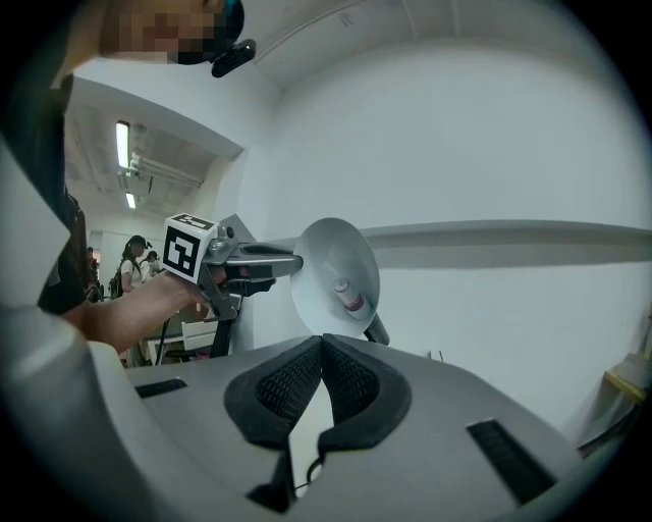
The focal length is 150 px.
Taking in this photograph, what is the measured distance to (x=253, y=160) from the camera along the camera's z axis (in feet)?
2.85

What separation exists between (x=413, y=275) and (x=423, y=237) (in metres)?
0.17

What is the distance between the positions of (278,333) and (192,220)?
983mm

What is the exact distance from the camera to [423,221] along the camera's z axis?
473 millimetres

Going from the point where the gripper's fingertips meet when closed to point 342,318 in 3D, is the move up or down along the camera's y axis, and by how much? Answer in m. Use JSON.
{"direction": "down", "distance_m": 0.045}

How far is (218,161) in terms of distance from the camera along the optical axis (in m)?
1.97

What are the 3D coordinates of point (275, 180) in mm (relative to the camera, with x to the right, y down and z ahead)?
(-323, -504, 911)

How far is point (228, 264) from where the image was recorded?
6.88 inches

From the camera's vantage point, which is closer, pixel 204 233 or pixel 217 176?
pixel 204 233

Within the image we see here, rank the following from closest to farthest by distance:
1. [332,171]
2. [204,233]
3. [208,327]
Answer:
1. [204,233]
2. [332,171]
3. [208,327]

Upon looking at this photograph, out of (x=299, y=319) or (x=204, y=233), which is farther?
(x=299, y=319)

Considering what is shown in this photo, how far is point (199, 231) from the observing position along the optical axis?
15.1 cm

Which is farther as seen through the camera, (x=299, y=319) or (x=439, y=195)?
(x=299, y=319)

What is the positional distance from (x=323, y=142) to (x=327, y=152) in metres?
0.10

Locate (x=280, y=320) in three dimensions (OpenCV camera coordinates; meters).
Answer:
(-0.300, 0.413, 0.968)

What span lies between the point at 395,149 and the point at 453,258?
51.5 cm

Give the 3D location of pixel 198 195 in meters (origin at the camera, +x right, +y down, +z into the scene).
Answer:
(-2.418, -1.208, 2.315)

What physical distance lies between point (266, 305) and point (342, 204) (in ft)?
2.45

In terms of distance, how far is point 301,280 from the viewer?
0.767 feet

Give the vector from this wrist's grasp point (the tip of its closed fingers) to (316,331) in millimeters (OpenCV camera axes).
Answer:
(-7, 59, 116)

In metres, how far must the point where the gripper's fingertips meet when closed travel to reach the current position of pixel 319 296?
0.14

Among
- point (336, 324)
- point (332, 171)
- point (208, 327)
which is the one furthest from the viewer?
point (208, 327)

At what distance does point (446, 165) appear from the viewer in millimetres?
434

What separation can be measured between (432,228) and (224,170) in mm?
1468

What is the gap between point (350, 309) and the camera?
0.23 meters

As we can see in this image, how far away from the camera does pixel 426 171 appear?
0.47 m

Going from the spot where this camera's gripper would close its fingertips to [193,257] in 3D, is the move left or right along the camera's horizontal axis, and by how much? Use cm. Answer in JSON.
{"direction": "left", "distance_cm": 15.2}
